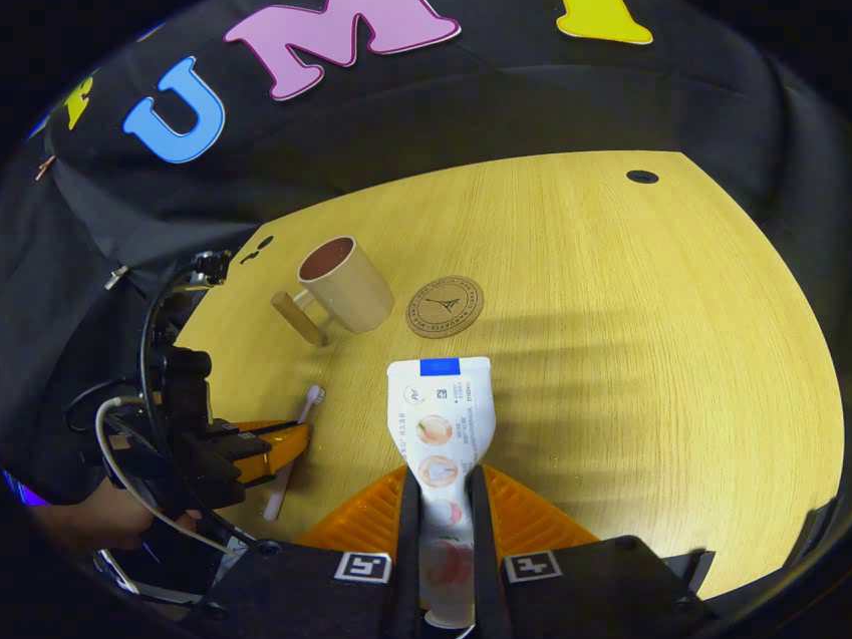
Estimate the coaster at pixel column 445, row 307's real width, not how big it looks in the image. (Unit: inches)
About 4 inches.

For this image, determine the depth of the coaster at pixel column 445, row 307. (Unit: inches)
The depth is 14 inches.

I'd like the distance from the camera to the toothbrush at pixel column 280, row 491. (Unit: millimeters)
The camera is 281 millimeters from the toothbrush at pixel column 280, row 491.

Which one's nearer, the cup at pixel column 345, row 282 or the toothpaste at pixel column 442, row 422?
The toothpaste is closest.

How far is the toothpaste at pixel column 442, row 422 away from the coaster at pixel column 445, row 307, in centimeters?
I get 24 centimeters.

